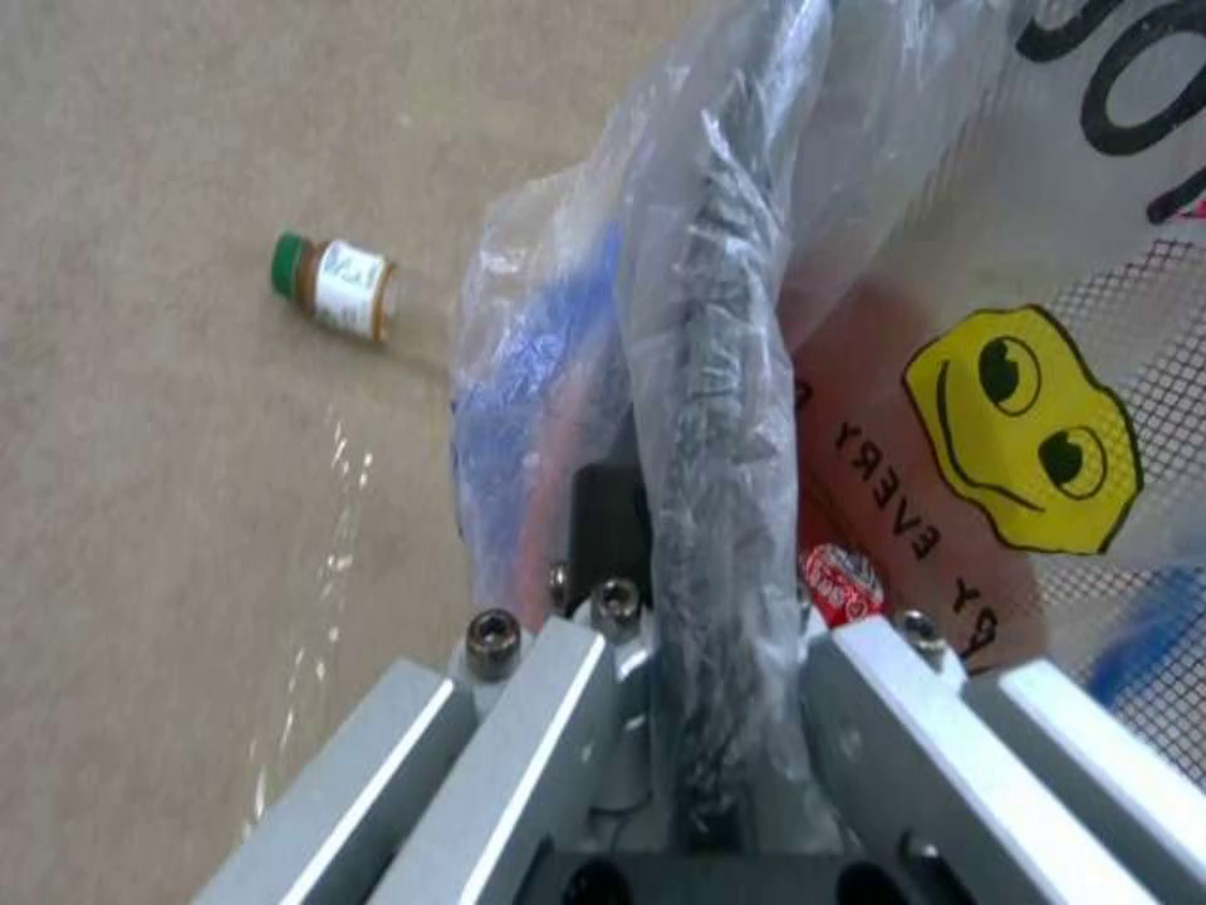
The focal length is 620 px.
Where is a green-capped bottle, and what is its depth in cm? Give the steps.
Pixel: (333, 280)
Edge pixels: (272, 263), (393, 304)
Span in the image = sqrt((393 - 272)**2 + (304 - 263)**2) = 128 px
Actual span ~ 9.8 cm
Depth = focal length * actual span / span in the image = 620 * 9.8 / 128 = 47.5 cm
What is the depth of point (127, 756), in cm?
38.4
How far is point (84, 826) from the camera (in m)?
0.368
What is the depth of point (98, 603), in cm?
41.0
